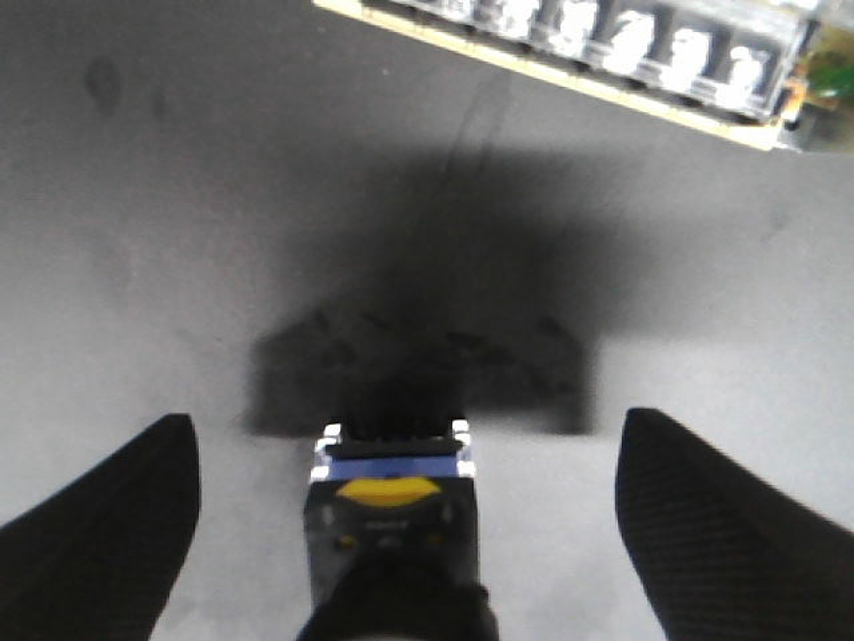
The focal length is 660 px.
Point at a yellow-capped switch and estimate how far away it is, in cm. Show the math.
Location: (375, 493)
Opposite edges: (336, 493), (440, 491)
Size in pixels = √((440 − 336)² + (493 − 491)²) = 104 px
Actual size ≈ 1.8 cm
Distance = focal length × actual size / size in pixels = 660 × 1.8 / 104 = 11.4 cm
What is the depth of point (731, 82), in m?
0.112
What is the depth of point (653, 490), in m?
0.107
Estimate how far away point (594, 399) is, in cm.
14.8
